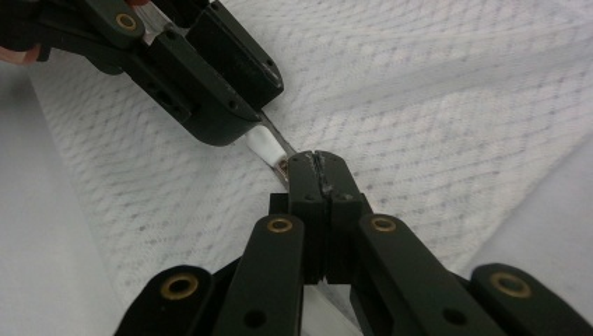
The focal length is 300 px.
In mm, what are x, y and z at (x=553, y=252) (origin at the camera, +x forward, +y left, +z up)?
(94, -80, -26)

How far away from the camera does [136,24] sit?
0.096 m

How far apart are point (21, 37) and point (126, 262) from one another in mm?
84

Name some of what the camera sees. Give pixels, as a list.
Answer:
- grey zipper strip (287, 144)

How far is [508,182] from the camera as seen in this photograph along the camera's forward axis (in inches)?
4.09

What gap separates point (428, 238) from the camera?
4.00 inches

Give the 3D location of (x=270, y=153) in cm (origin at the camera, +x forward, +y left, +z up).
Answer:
(11.2, 0.9, 0.6)

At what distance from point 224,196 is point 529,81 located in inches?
5.06

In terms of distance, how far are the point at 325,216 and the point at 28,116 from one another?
193mm

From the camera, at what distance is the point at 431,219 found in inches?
4.11

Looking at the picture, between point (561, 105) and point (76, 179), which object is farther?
point (76, 179)

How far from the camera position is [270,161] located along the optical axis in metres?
0.110

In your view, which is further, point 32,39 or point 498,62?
point 498,62

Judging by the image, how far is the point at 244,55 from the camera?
12.4 cm

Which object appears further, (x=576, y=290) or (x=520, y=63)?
(x=520, y=63)

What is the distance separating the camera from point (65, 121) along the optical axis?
16.1 centimetres

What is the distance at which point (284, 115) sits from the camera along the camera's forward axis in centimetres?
13.5

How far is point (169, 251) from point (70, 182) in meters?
0.072
